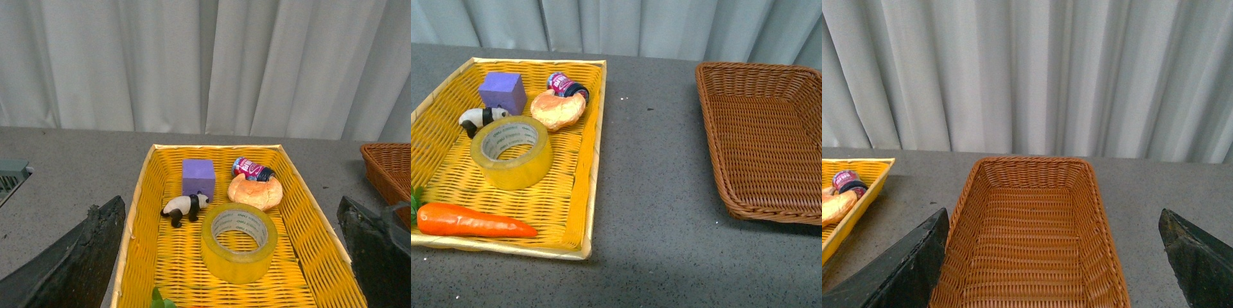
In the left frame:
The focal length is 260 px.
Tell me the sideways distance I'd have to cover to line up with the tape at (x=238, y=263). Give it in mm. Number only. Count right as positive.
32

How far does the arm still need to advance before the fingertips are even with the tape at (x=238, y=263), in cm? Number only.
14.1

